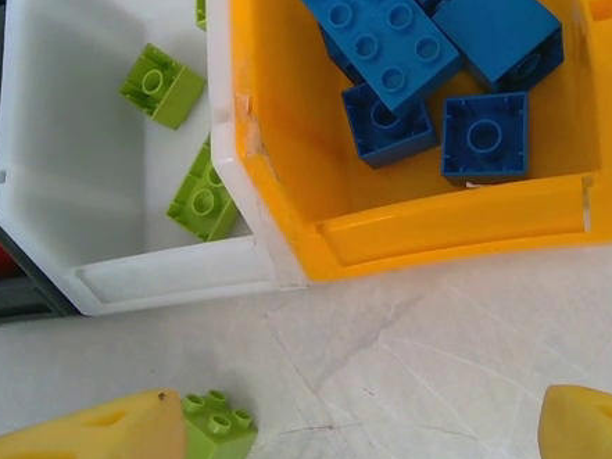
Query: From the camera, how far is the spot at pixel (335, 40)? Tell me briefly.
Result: About 20.3 cm from the camera.
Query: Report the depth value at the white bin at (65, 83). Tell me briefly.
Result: Depth: 27.3 cm.
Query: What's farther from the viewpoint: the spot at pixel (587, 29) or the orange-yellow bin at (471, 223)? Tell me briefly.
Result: The orange-yellow bin at (471, 223) lies farther out.
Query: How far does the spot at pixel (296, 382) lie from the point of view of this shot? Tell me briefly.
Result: Close to 24.9 cm.
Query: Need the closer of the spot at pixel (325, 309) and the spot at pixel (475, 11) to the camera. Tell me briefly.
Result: The spot at pixel (475, 11) is closest.
